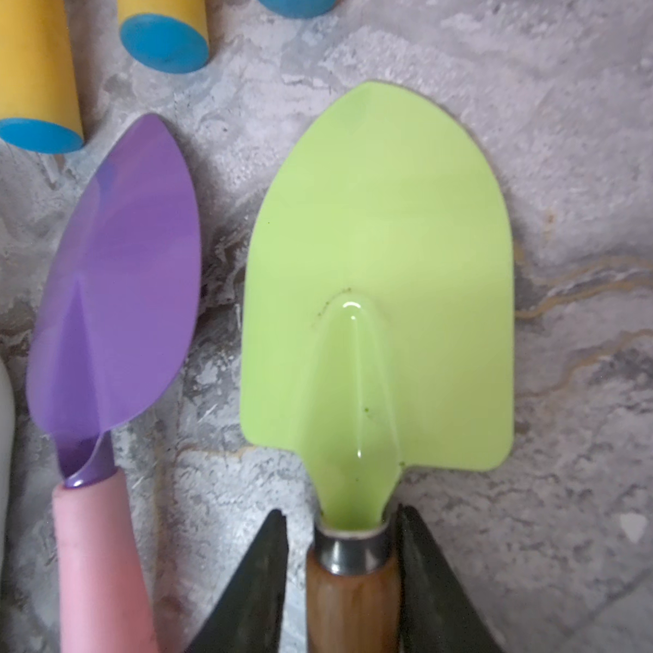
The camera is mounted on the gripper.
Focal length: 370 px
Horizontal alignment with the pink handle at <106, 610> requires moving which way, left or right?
The answer is left.
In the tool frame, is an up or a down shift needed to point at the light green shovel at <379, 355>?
Go up.
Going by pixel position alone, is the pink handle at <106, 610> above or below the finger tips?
The pink handle at <106, 610> appears below the finger tips in the picture.
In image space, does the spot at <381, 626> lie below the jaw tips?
Yes.
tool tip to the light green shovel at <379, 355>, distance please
Estimated at 4.5 centimetres.
